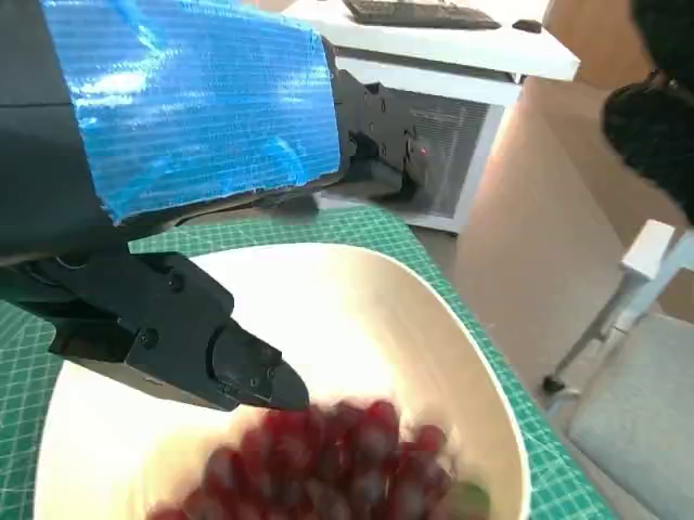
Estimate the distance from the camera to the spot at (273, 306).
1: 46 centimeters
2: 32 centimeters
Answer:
2
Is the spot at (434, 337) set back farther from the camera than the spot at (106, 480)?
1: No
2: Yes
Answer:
2
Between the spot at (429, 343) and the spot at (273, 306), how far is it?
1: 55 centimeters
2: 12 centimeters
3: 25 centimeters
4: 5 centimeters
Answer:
2
